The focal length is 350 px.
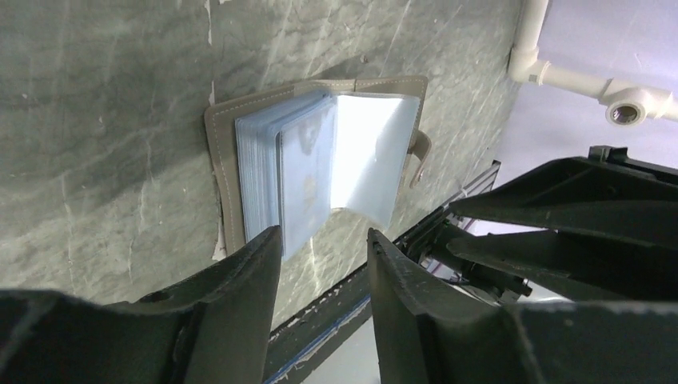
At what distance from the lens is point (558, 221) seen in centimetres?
17.2

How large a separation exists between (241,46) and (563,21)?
0.638 m

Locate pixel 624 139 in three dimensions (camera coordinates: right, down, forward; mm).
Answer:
(487, -93, 581)

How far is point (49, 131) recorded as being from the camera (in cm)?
12.3

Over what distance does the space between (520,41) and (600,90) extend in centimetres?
11.6

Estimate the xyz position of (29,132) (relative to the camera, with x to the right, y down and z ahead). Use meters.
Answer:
(-0.107, -0.021, 0.119)

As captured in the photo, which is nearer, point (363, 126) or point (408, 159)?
point (363, 126)

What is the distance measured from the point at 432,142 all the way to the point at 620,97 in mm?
232

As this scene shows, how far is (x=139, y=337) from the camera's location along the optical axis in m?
0.047

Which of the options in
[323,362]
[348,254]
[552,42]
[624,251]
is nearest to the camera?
[624,251]

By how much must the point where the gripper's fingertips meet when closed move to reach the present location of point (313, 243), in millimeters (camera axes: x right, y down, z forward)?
(-15, 24, 143)

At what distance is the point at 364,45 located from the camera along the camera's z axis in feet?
0.768

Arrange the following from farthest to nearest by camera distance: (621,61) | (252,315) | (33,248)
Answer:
(621,61) → (33,248) → (252,315)

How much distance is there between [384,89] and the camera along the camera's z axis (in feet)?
0.903

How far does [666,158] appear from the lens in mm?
554

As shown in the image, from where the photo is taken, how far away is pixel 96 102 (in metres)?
0.130

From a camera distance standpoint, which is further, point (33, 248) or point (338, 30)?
point (338, 30)

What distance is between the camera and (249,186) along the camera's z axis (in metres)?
0.186

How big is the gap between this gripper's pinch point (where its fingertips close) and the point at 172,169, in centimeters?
8.1

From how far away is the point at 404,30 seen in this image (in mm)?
262

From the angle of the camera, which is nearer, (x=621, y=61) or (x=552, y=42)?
(x=621, y=61)

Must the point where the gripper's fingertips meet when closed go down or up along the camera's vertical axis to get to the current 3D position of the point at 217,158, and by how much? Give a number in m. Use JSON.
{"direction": "up", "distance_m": 0.036}

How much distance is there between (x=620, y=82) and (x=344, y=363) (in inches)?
20.08

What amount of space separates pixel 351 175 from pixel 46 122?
0.174m

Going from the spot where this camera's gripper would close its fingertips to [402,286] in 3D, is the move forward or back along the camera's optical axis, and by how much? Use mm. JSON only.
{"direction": "back", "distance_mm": 65}

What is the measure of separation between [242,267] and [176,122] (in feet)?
0.304

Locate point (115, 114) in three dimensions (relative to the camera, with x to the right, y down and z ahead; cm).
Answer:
(-8.9, -3.2, 13.6)
